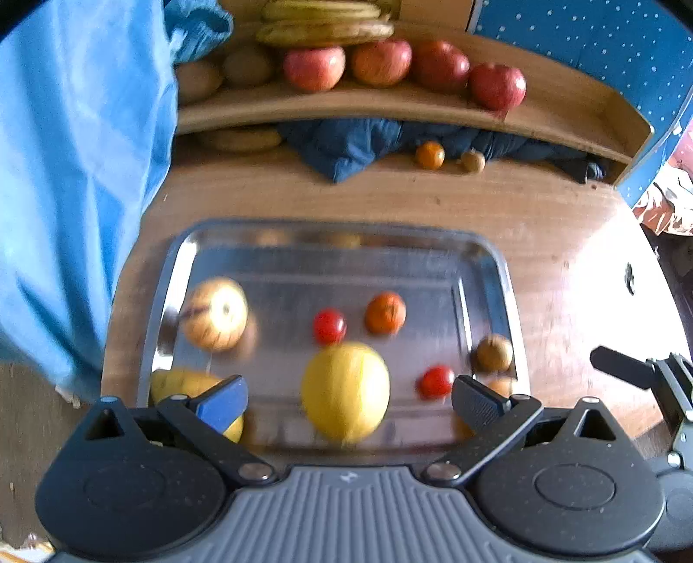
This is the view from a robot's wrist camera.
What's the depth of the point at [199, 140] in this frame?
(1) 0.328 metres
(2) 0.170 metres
1
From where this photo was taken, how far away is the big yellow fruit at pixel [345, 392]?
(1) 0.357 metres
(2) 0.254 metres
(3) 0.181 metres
3
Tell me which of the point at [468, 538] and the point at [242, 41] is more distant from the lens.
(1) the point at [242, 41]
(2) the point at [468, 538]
1
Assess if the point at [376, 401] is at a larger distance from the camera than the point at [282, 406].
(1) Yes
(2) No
2
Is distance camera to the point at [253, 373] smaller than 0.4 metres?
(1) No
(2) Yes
2
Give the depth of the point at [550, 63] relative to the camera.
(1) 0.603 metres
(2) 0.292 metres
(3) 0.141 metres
2
